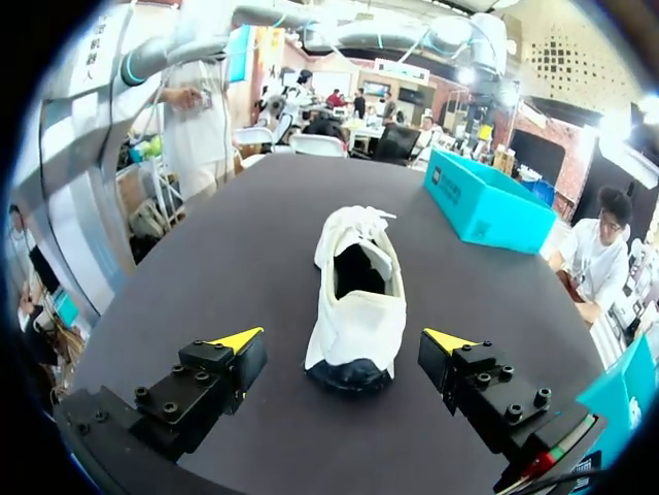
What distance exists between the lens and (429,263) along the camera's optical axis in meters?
0.364

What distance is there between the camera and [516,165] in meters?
3.948

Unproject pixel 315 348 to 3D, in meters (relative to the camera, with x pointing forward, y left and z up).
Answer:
(0.202, 0.028, -0.094)

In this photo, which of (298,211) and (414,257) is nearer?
(414,257)

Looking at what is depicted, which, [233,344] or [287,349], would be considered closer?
[233,344]

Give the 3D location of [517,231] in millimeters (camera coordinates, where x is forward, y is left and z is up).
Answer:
(406, -426, 54)

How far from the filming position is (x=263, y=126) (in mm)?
3330

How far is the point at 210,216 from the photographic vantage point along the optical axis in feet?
1.373

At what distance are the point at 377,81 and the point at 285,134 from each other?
3.491m

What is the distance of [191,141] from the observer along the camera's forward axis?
2.217ft

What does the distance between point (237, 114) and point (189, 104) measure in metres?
3.345

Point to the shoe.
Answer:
(359, 298)

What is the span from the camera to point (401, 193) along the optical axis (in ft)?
2.025

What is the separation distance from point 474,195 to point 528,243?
0.783 feet

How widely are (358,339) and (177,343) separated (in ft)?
0.730

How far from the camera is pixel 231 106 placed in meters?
2.752

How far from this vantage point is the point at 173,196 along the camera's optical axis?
152.6 cm

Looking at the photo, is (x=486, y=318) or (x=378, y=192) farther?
(x=378, y=192)
